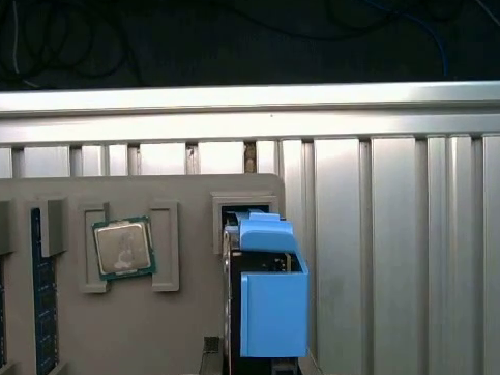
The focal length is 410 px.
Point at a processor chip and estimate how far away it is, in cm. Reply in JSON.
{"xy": [123, 242], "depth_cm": 26.1}
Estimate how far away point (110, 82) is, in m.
1.094
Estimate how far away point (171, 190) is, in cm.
27.2
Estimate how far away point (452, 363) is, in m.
0.290
